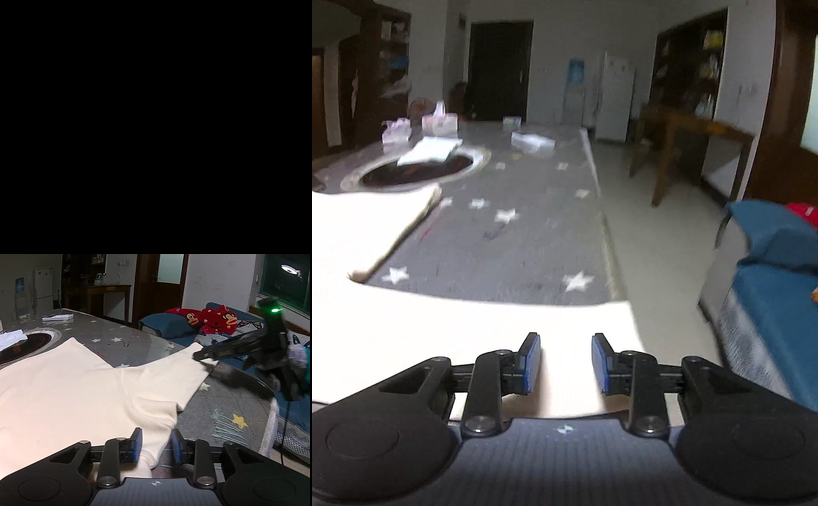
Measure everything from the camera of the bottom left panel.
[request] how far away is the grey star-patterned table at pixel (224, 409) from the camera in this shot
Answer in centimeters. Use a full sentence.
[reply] Relative to the camera, the grey star-patterned table at pixel (224, 409) sits at a depth of 22.3 cm.
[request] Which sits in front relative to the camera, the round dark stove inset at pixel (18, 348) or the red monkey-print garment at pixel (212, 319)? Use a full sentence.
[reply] For the round dark stove inset at pixel (18, 348) versus the red monkey-print garment at pixel (212, 319), closer to the camera is the round dark stove inset.
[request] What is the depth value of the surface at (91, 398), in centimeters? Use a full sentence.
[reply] The surface at (91, 398) appears at a camera distance of 20.3 cm.
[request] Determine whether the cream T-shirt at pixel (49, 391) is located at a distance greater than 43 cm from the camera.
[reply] No
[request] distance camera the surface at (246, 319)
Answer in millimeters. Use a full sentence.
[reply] Along the camera's viewing axis, the surface at (246, 319) is 1366 mm out.
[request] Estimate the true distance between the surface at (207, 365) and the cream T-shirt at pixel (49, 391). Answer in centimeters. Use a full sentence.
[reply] The cream T-shirt at pixel (49, 391) lies at a distance from the surface at (207, 365) of about 27.5 cm.
